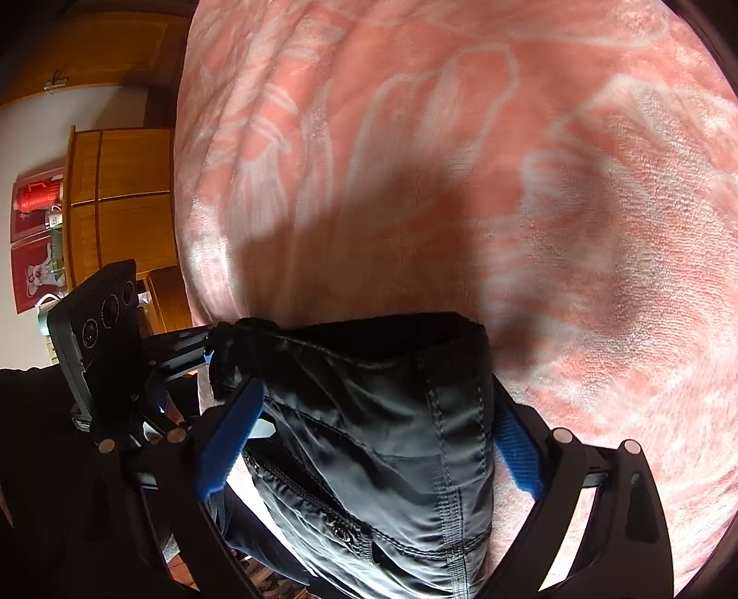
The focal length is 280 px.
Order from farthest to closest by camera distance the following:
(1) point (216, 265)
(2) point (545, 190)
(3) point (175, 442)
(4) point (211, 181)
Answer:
(1) point (216, 265) > (4) point (211, 181) > (2) point (545, 190) > (3) point (175, 442)

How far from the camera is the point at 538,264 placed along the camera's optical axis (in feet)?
0.312

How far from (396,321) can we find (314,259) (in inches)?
2.36

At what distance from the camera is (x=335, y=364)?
11.1cm

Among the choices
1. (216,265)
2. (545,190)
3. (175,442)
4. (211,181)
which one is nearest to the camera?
(175,442)

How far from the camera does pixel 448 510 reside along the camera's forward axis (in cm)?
9.8

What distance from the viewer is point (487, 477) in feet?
0.319

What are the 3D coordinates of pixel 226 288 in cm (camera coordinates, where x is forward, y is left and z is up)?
(21.7, 12.1, 1.2)

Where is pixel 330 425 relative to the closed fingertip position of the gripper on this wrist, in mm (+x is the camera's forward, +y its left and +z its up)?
(-10, 19, -19)

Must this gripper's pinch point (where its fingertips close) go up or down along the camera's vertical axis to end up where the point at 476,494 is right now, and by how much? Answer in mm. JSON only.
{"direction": "down", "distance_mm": 49}

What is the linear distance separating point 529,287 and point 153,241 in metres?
1.513

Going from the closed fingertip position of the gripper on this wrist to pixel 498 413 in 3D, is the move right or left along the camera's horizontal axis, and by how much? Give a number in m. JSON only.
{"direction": "right", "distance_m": 0.048}

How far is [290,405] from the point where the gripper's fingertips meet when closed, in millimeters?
44

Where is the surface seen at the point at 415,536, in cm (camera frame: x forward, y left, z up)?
(10.7, -2.3, -12.0)

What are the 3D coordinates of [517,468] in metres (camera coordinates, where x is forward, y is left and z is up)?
(0.074, -0.049, -0.056)

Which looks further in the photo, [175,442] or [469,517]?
[469,517]

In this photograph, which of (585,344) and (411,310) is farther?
(411,310)

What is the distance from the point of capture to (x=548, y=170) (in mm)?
83

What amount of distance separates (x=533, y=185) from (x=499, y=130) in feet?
0.083

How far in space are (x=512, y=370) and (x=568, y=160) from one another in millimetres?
90

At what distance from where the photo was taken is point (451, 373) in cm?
9.2

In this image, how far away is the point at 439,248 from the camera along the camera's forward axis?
116 millimetres

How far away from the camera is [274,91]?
0.137m

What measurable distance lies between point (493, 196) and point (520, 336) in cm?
5.8

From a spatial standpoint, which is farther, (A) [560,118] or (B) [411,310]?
(B) [411,310]

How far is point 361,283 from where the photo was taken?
0.465 feet

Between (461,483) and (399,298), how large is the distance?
0.289 ft
